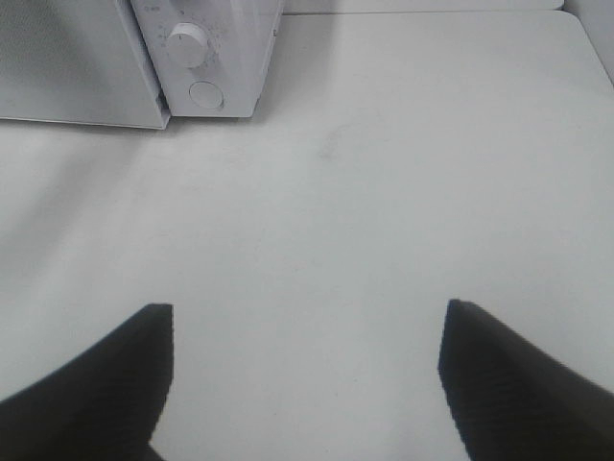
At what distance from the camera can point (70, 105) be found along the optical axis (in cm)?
54.5

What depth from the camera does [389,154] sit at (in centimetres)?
49.8

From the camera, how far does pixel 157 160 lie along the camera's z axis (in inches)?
20.39

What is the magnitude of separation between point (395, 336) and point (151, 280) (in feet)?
0.698

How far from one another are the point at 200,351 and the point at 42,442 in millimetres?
324

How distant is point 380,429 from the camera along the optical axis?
32.8 cm

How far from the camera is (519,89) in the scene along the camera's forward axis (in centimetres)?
55.1

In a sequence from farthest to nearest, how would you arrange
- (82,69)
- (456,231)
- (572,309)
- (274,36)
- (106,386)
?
(274,36), (82,69), (456,231), (572,309), (106,386)

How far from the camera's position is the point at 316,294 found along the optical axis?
0.398 meters

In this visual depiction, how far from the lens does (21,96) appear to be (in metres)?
0.541

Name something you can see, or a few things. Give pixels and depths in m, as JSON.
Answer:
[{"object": "microwave", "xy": [217, 47], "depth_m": 0.463}]

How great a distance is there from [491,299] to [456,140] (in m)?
0.188

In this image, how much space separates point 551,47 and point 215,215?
465mm

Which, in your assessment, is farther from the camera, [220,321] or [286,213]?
[286,213]

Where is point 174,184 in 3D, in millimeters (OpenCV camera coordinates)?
(-136, -28, 492)

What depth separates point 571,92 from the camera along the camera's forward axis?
21.39 inches

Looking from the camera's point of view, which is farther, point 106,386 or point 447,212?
point 447,212

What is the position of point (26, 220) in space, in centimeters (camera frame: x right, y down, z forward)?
(-27.5, 0.8, 47.5)
